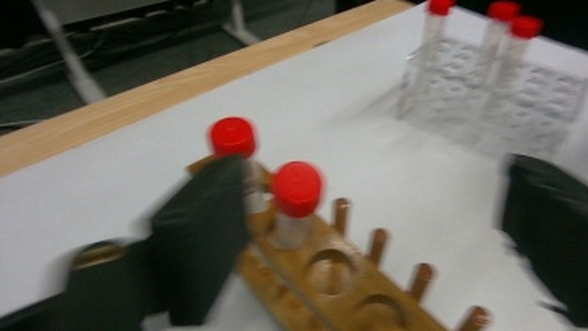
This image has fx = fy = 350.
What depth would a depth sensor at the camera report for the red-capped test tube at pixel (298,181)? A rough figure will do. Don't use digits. fourteen centimetres
